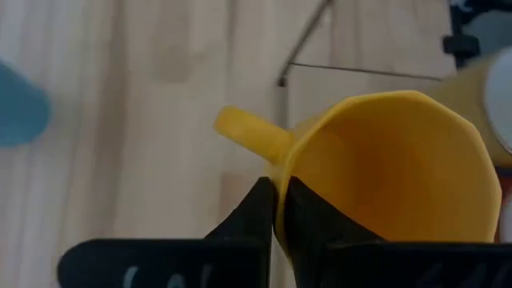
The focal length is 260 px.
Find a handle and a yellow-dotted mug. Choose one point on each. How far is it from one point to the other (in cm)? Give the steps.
Handle: pixel (242, 127), depth ≈ 10.3 cm
Yellow-dotted mug: pixel (388, 155), depth ≈ 13.8 cm
Gap in the image plane ≈ 7.7 cm
Depth gap = 13.8 − 10.3 = 3.5 cm
Straight-line distance = √(gap in the image plane² + depth gap²) = √(7.7² + 3.5²) = 8.5 cm
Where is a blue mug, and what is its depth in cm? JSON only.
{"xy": [24, 99], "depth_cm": 23.5}
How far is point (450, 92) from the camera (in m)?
0.207
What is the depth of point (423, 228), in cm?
11.9
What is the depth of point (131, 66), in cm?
30.0
